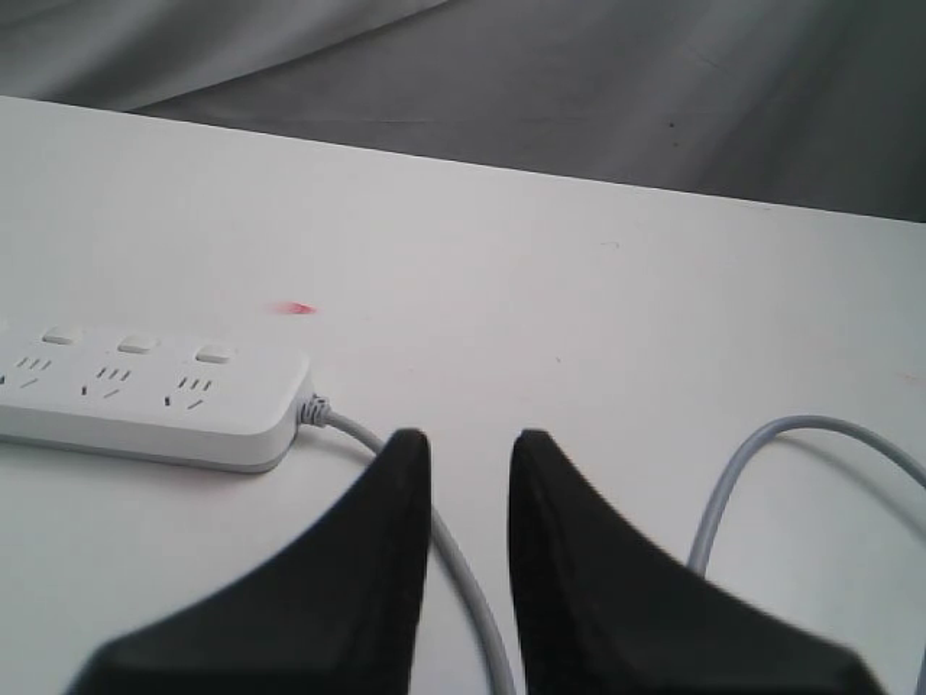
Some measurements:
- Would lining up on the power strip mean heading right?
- no
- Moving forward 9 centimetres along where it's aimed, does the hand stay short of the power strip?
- yes
